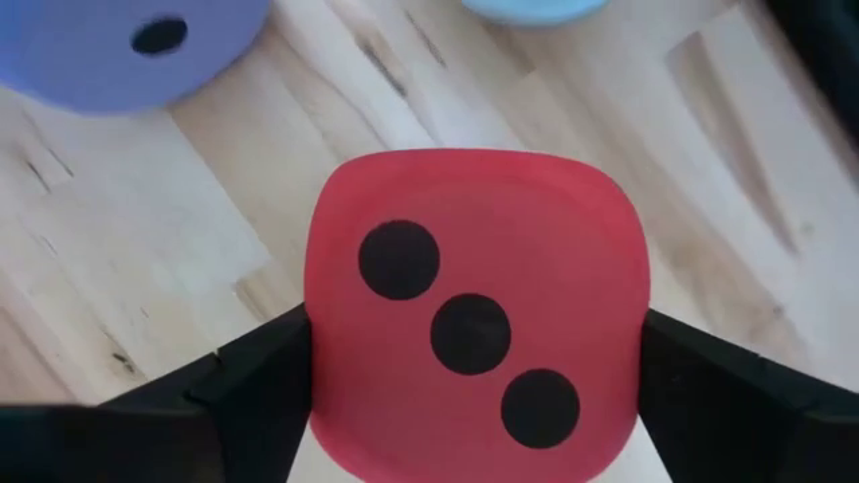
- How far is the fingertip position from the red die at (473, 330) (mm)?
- About 18 millimeters.
